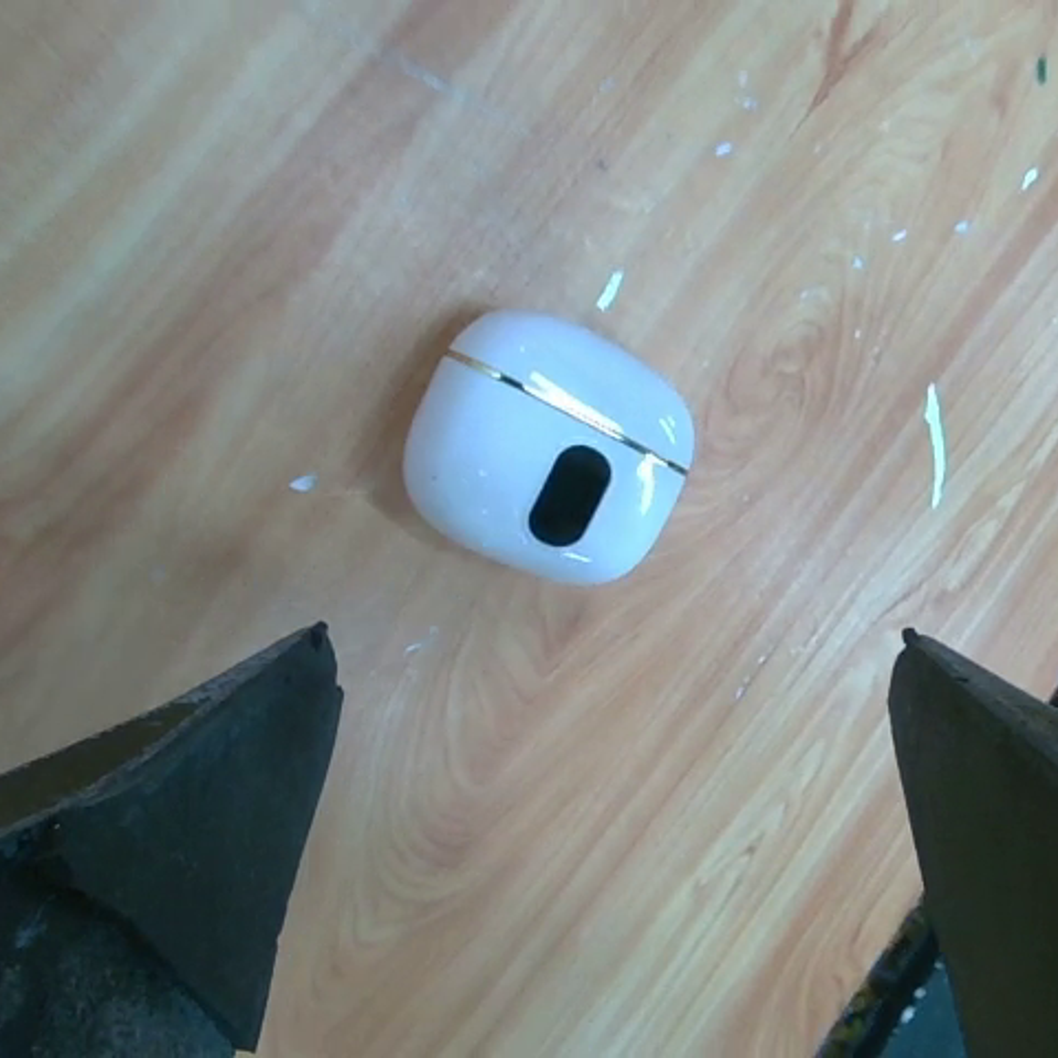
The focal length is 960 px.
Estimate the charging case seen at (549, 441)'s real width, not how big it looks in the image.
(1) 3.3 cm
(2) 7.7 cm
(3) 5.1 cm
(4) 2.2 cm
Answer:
3
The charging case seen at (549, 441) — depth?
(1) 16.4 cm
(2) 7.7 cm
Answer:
1
